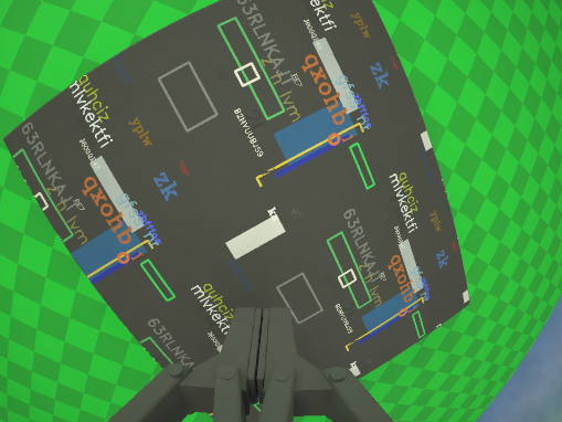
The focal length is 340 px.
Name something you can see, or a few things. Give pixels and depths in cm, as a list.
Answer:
- box (254, 179): 11.6 cm

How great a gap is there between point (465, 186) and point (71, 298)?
0.705 ft

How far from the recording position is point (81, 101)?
9.6cm

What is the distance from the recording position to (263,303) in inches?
5.09

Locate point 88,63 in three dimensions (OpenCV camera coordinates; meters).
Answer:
(-0.079, -0.062, 0.115)

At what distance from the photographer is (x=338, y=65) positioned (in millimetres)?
113

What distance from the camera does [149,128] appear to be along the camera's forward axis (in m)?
0.104

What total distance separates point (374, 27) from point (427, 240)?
0.302ft

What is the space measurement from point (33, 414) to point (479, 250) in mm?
304

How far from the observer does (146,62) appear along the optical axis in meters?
0.098

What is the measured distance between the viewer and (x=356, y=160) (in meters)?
0.123

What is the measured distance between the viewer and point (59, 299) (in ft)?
0.445

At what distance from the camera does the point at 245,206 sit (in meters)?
0.118

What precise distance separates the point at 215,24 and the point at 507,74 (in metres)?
0.170

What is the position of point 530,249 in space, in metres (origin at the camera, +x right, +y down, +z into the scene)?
(0.184, 0.027, 0.200)
